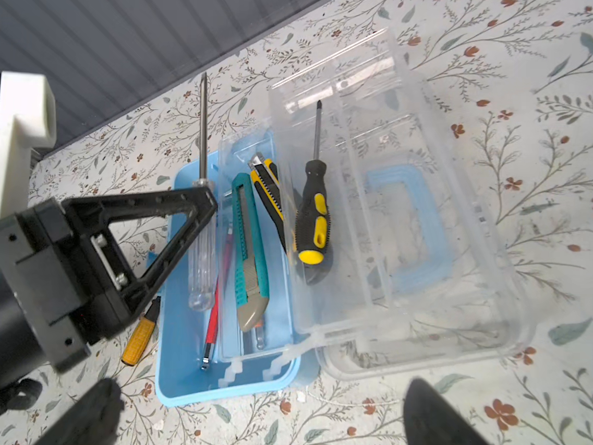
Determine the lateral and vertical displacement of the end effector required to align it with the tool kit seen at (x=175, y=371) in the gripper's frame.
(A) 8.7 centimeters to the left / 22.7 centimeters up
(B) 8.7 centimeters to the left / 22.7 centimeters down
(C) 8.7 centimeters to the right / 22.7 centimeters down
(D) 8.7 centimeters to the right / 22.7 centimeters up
B
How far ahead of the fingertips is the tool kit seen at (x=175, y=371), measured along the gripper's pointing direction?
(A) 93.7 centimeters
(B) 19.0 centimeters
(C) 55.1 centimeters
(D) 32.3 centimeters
B
